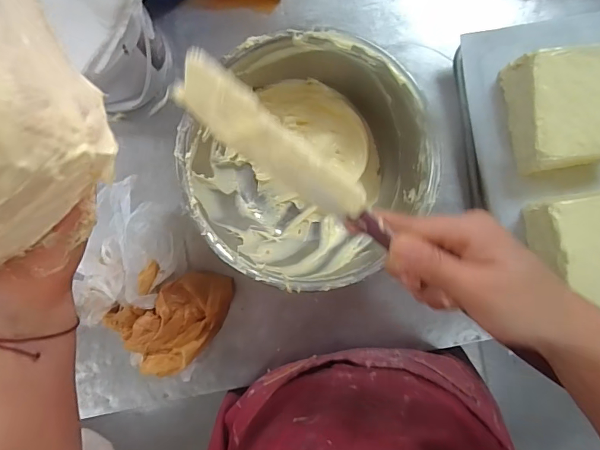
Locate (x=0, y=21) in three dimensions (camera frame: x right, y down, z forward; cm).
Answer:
(-13.5, -9.2, 19.6)

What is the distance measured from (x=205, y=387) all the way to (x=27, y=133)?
45.4cm

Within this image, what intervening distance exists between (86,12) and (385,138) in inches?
13.34

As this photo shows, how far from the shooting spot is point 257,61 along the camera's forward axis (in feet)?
1.495

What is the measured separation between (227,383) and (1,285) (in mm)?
355

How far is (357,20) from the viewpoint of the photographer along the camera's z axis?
0.547 m

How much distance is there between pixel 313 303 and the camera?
54.9 centimetres

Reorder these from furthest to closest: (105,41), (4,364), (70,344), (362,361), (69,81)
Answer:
(362,361) > (105,41) > (70,344) > (4,364) > (69,81)

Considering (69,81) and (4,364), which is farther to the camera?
(4,364)

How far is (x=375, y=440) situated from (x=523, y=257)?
0.201m

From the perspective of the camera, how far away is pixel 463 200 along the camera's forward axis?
54.5 cm

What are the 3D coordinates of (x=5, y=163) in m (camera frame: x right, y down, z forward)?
(-0.123, -0.026, 0.180)

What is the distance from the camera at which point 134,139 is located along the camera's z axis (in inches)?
21.45

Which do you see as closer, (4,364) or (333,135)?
(4,364)

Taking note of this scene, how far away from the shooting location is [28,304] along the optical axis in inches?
10.45

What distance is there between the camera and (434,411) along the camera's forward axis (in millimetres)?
378

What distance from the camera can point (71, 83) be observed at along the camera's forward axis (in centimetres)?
21.3

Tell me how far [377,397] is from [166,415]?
122.2cm

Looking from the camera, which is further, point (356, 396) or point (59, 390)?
point (356, 396)

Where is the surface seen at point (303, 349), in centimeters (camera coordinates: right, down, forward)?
(0.5, 16.1, 54.3)

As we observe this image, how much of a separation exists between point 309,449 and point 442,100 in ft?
1.449

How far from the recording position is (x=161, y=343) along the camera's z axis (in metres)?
0.510

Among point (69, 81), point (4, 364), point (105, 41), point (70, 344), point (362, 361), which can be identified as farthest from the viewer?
point (362, 361)
